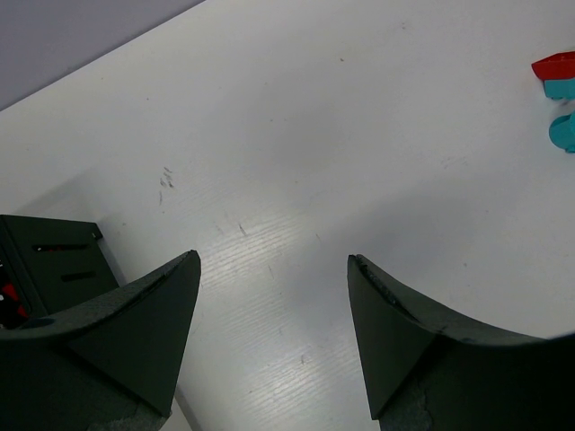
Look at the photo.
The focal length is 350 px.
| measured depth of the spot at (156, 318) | 104mm. |
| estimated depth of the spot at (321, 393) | 380mm. |
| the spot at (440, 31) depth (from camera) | 401mm. |
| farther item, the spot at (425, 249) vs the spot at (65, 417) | The spot at (425, 249). |
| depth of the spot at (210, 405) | 385mm. |
